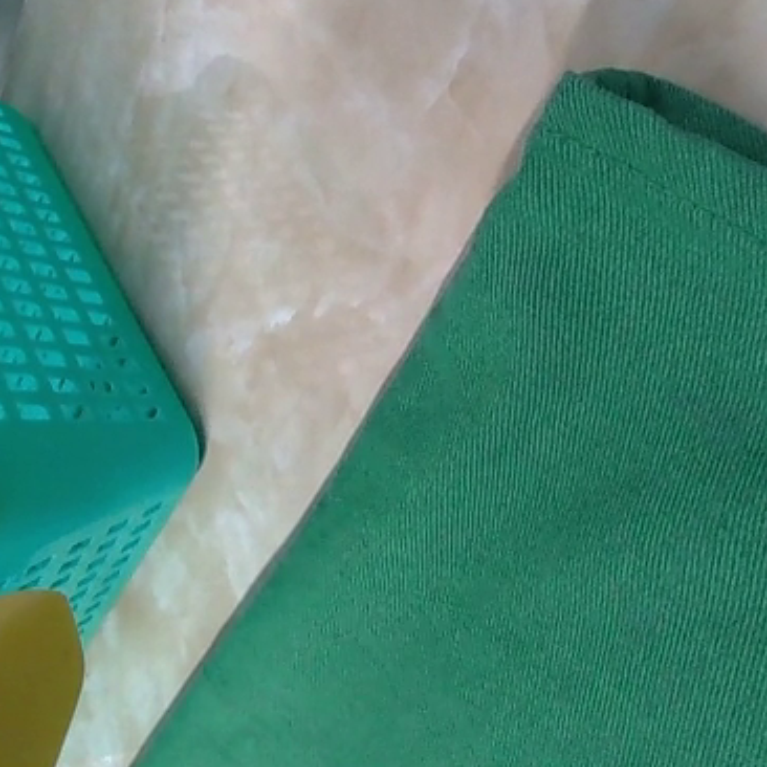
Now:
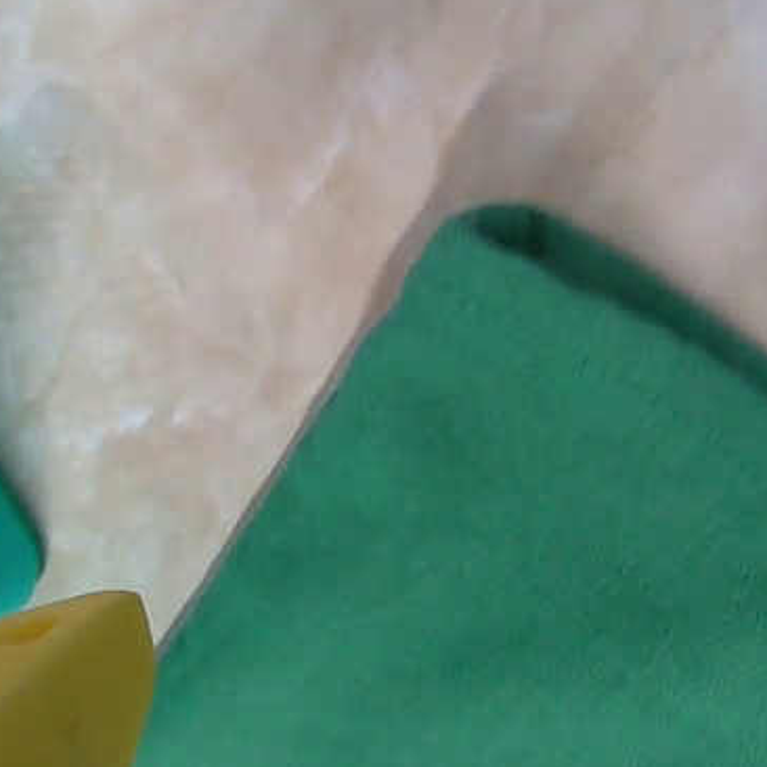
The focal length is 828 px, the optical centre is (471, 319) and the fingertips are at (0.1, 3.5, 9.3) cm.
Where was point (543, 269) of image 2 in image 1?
[652, 117]
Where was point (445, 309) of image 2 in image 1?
[562, 163]
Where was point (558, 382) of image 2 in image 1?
[667, 230]
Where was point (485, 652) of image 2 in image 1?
[594, 502]
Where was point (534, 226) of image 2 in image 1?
[645, 85]
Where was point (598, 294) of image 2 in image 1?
[704, 139]
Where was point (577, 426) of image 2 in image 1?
[684, 273]
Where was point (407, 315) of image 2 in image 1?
[527, 173]
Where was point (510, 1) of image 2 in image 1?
out of view
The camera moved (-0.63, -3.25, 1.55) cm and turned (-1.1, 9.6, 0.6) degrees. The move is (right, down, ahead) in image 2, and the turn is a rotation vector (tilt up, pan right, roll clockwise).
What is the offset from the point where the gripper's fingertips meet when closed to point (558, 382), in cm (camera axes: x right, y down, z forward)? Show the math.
Same point in image 1: (667, 230)
Lens distortion: small
Corrected for the turn = (667, 230) rotated by (1.1, -9.6, -0.6) degrees = (524, 215)
Shift in y = 215 - 382 = -167 px
Pixels from centre = 215 - 319 = -104 px
Depth = (focal length * move down - pixels from centre * move ahead) / shift = (828 * (-3.25) - (-104) * 1.55) / (-167) = (-2691 - (-161.2)) / (-167) = -2529.8 / (-167) = 15.1 cm
Right of the camera = (x - centre x) * depth / focal length = (558 - 471) * 15.1 / 828 = 1.6 cm
Down from the camera = (y - centre y) * depth / focal length = (382 - 319) * 15.1 / 828 = 1.1 cm
From the fingertips = (right, down, depth) - fingertips = (1.6, 1.1, 15.1) - (0.1, 3.5, 9.3) = (1.5, -2.4, 5.8) cm
Between the fingers? no
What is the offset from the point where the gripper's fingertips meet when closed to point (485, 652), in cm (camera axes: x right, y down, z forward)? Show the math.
Same point in image 1: (594, 502)
Lens distortion: small
Corrected for the turn = (594, 502) rotated by (1.1, -9.6, -0.6) degrees = (456, 483)
Shift in y = 483 - 652 = -169 px
Pixels from centre = 483 - 319 = 164 px
Depth = (focal length * move down - pixels from centre * move ahead) / shift = (828 * (-3.25) - 164 * 1.55) / (-169) = (-2691 - 254.2) / (-169) = -2945.2 / (-169) = 17.4 cm
Right of the camera = (x - centre x) * depth / focal length = (485 - 471) * 17.4 / 828 = 0.3 cm
Down from the camera = (y - centre y) * depth / focal length = (652 - 319) * 17.4 / 828 = 7.0 cm
From the fingertips = (right, down, depth) - fingertips = (0.3, 7.0, 17.4) - (0.1, 3.5, 9.3) = (0.2, 3.5, 8.1) cm
Between the fingers? no
